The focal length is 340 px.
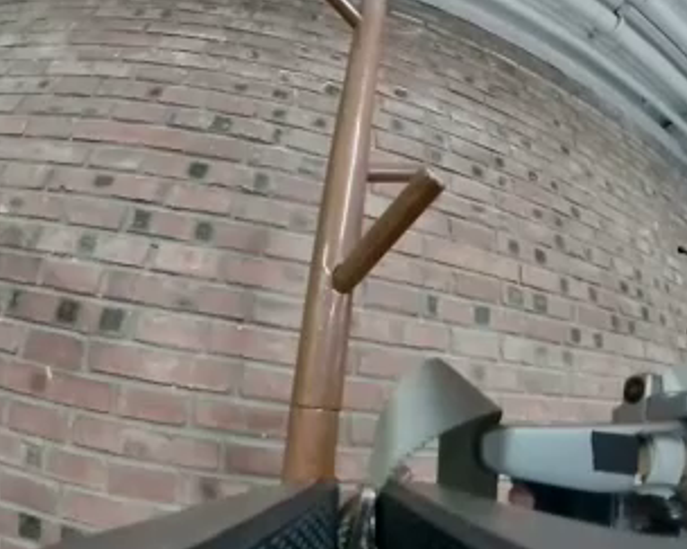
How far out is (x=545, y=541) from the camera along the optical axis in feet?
0.170

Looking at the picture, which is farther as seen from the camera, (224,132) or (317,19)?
(317,19)

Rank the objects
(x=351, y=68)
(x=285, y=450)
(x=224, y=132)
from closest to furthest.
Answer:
1. (x=285, y=450)
2. (x=351, y=68)
3. (x=224, y=132)

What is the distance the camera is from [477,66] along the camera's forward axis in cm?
95.6

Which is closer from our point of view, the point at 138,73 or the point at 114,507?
the point at 114,507

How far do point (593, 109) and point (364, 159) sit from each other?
4.644 ft

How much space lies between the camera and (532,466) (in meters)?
0.122

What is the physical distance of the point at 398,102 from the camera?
0.787m

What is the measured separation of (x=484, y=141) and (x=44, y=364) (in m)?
1.038

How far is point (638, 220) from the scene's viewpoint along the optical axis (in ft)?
3.109

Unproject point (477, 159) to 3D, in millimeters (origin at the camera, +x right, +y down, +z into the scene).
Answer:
(325, -289, 790)

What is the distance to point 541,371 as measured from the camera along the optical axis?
631 millimetres

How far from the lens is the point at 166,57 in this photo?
2.231 ft

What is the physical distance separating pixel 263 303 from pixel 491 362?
0.441 m

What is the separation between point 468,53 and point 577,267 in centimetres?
75.2

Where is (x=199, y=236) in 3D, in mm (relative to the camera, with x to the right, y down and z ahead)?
(-243, -68, 559)

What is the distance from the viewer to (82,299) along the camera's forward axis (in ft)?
1.564

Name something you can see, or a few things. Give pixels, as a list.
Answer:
- strap (425,419)
